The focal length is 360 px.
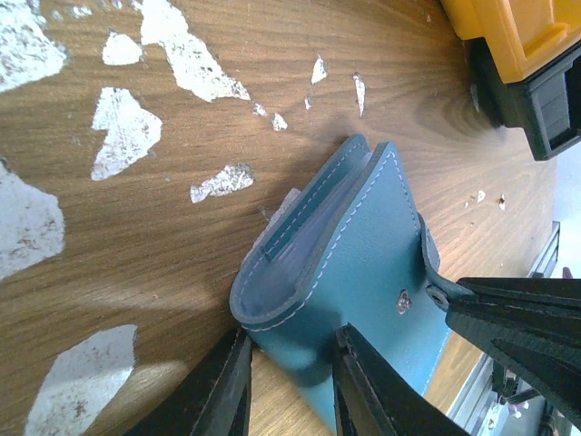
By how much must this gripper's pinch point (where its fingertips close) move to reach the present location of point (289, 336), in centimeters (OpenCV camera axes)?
(-0.1, -0.8, -1.3)

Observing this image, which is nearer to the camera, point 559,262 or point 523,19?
point 523,19

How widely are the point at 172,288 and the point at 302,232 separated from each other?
0.129ft

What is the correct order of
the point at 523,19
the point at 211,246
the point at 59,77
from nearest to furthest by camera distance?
the point at 59,77, the point at 211,246, the point at 523,19

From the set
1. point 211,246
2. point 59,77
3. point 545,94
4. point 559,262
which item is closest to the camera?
point 59,77

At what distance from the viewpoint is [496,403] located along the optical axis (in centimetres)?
33.5

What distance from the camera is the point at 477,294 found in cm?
11.3

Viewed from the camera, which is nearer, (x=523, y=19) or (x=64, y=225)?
(x=64, y=225)

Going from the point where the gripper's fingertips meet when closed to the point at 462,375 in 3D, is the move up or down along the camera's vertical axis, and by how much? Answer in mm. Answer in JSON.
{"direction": "down", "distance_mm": 82}

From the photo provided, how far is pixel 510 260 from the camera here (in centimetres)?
35.3

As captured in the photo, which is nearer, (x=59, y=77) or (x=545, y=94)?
(x=59, y=77)

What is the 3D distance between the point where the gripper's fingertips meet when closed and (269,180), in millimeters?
47

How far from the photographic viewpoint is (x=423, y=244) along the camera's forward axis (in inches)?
5.04

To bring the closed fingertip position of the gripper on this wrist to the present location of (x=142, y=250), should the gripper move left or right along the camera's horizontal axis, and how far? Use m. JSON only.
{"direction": "left", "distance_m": 0.032}

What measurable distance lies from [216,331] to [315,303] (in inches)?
1.09

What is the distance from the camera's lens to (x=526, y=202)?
38.8 cm

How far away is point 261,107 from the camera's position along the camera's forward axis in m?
0.10

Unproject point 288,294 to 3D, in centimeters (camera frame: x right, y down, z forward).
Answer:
(0.0, 1.7, 8.4)

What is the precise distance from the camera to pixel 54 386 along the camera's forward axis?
6.5 centimetres

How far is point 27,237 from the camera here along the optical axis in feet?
0.20

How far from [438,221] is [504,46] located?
0.09 meters

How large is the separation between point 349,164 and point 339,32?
0.04 metres

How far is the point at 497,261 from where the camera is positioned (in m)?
0.31

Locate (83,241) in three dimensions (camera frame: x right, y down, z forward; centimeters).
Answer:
(-3.9, 0.4, 6.7)

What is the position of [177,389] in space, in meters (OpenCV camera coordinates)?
(-0.020, 0.030, 0.062)

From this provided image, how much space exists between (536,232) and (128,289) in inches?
20.07

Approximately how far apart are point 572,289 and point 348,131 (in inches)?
3.23
